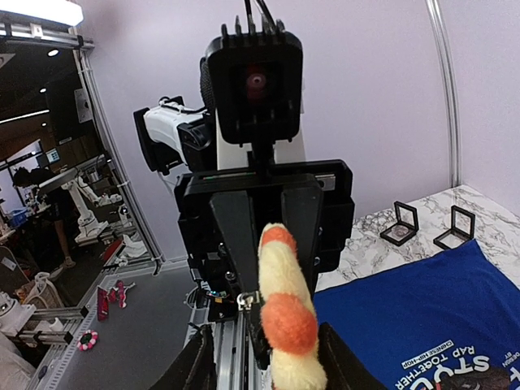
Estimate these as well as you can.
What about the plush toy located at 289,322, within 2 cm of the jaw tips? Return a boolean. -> false
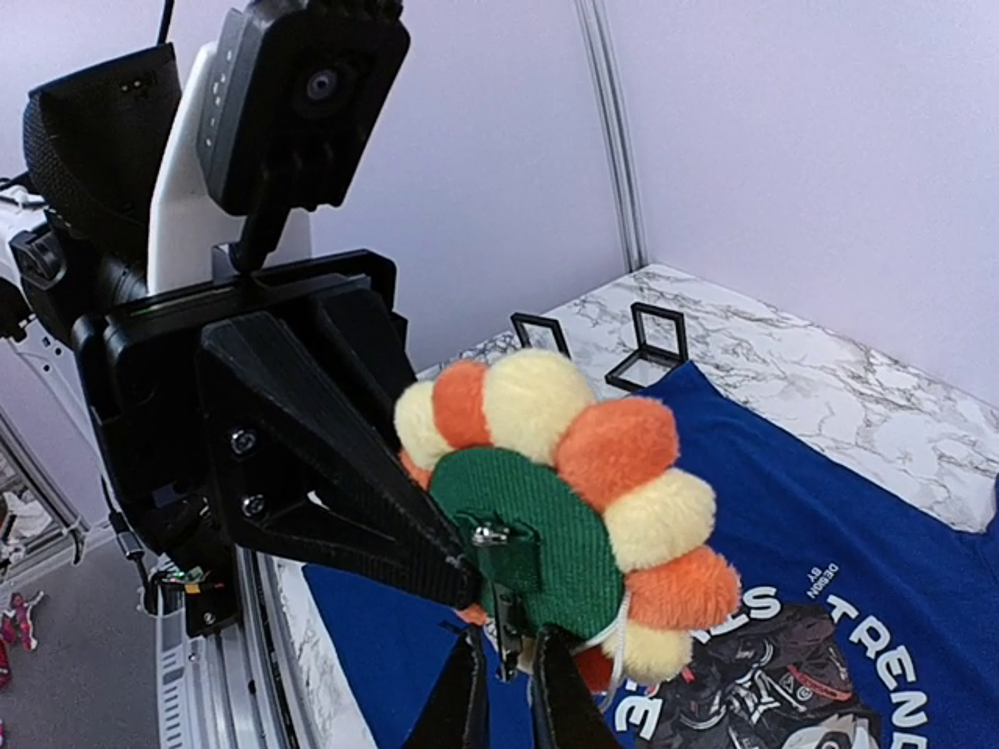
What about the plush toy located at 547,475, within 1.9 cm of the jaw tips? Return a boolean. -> false
